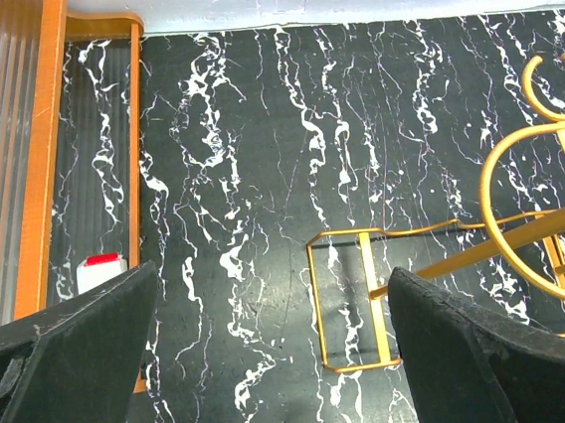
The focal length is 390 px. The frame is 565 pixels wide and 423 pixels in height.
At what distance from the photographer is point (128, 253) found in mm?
458

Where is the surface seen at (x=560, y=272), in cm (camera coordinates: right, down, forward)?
(33.3, 7.3, 46.6)

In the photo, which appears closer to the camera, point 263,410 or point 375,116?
point 263,410

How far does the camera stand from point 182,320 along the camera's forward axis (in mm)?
444

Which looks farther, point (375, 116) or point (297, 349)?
point (375, 116)

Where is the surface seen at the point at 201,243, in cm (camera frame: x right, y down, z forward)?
(-9.9, 4.0, 47.5)

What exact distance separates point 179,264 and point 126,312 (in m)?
0.36

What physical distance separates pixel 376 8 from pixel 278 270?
0.43 metres

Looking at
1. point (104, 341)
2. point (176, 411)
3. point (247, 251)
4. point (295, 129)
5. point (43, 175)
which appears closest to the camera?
point (104, 341)

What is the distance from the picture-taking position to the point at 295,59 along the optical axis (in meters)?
0.58

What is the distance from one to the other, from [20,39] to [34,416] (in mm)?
446

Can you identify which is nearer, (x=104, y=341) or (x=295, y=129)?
(x=104, y=341)

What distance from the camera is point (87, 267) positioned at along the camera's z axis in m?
0.43

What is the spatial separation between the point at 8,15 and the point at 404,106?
1.618 feet

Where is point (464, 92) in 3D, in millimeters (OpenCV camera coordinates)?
(271, -177, 589)

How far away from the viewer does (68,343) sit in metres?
0.09

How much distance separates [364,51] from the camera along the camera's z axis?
59.4cm

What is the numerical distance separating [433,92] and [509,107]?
119 millimetres

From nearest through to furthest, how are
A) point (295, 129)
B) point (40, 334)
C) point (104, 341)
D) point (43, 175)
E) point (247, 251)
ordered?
point (40, 334), point (104, 341), point (43, 175), point (247, 251), point (295, 129)

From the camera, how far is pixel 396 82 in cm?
58.2

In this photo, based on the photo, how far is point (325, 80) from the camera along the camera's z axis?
57.0 cm

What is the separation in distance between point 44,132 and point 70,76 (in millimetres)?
235

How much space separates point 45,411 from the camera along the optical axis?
0.250 ft
